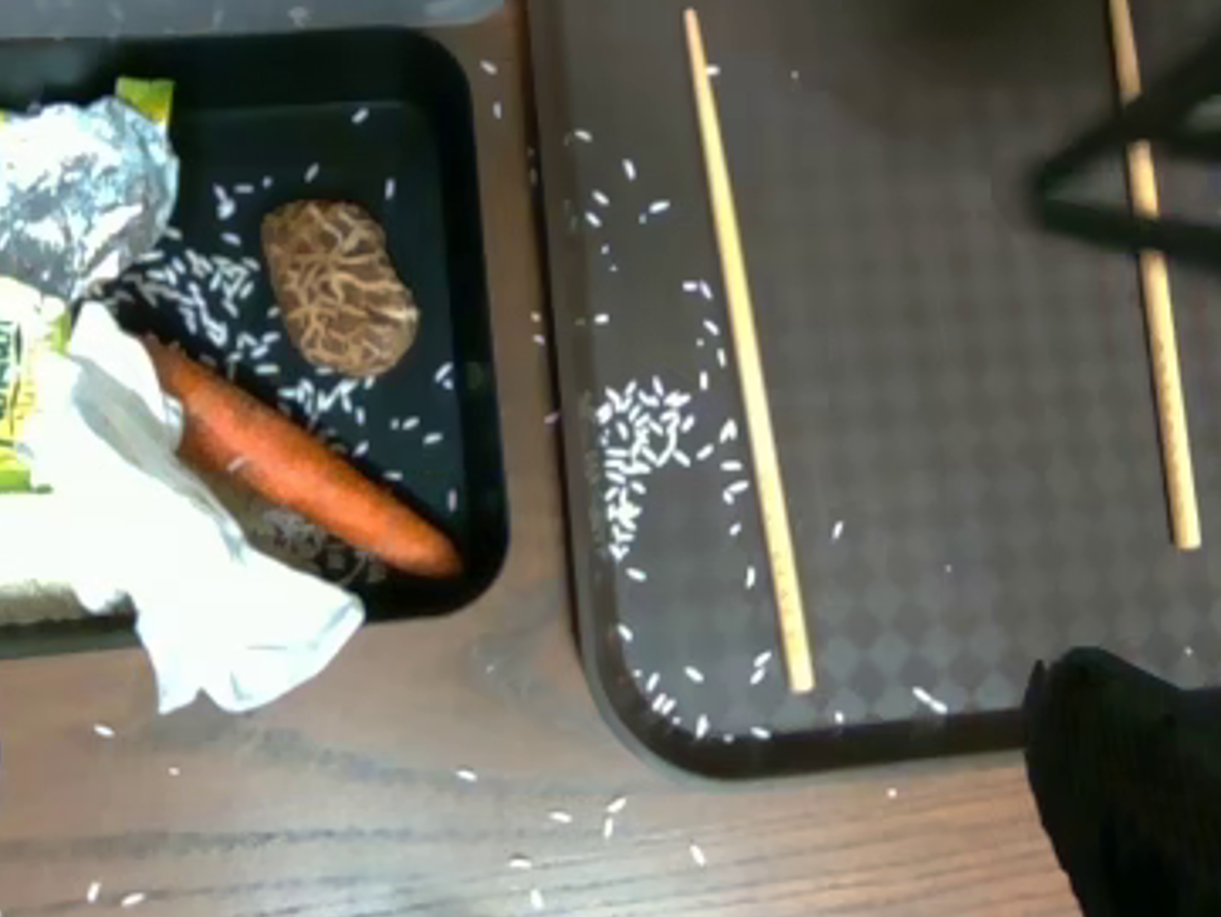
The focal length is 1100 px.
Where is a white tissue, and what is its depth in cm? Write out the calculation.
Location: (245, 624)
Edges: (42, 398), (288, 690)
Size in the image = √((288 − 42)² + (690 − 398)²) = 382 px
Real size ≈ 10.3 cm
Distance = focal length × real size / size in the image = 1100 × 10.3 / 382 = 29.7 cm
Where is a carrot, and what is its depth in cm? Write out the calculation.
Location: (245, 441)
Edges: (184, 408), (451, 573)
Size in the image = √((451 − 184)² + (573 − 408)²) = 314 px
Real size ≈ 9.7 cm
Distance = focal length × real size / size in the image = 1100 × 9.7 / 314 = 34.0 cm
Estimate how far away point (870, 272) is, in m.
0.391
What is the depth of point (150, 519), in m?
0.288
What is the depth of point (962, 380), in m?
0.387
